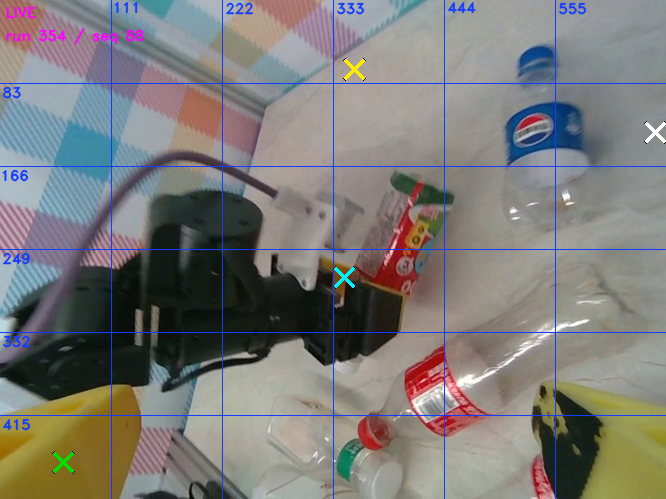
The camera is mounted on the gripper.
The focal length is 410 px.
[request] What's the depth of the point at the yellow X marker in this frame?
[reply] About 0.657 m.
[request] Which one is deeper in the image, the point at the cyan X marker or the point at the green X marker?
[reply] The point at the cyan X marker.
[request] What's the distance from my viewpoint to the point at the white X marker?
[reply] About 0.291 m.
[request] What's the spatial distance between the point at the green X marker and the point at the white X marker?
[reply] About 0.378 m.
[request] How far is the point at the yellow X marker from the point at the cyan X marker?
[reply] About 0.417 m.
